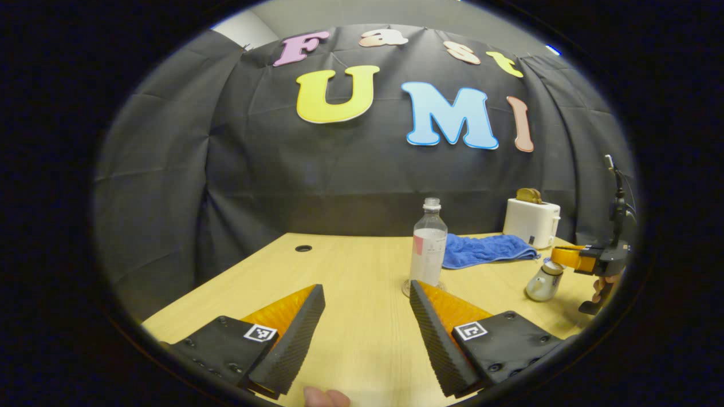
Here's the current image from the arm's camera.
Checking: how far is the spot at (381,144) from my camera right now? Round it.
The spot at (381,144) sits about 61 cm away.
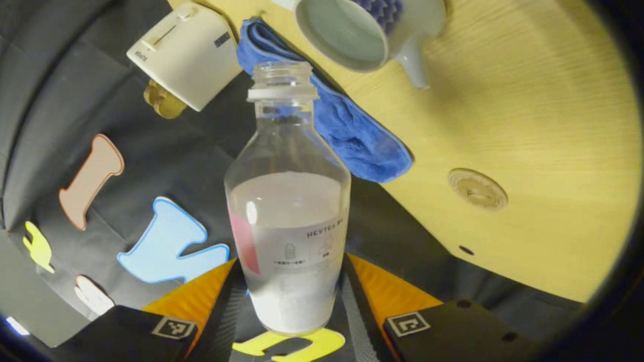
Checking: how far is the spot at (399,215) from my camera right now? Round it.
The spot at (399,215) sits about 65 cm away.
